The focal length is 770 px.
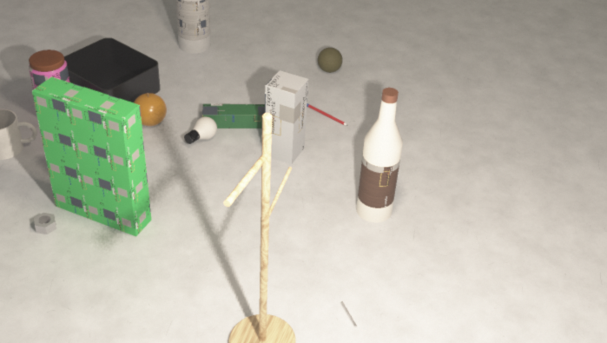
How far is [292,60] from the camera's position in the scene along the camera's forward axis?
209.1 centimetres

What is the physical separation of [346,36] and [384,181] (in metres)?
0.78

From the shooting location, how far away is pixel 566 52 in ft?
7.20

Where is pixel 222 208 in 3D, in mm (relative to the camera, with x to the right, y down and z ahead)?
(-169, 78, 1622)

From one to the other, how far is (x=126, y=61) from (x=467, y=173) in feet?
2.99

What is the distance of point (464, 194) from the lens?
1.69 metres

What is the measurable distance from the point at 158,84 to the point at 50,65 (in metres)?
0.28

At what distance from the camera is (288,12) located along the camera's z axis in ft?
7.54

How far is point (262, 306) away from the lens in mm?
1286

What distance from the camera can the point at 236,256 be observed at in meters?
1.52

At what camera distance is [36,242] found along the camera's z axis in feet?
5.00

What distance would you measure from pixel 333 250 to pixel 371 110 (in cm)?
50.4

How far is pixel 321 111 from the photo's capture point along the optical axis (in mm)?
1898

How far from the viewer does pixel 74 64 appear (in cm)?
194.3

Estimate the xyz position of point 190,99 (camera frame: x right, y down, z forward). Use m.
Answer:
(-0.281, -0.179, 1.925)

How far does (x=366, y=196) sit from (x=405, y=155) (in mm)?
255

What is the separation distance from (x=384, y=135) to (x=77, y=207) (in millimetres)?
633

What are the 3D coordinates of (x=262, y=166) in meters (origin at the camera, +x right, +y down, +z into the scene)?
(-0.058, -0.007, 1.098)
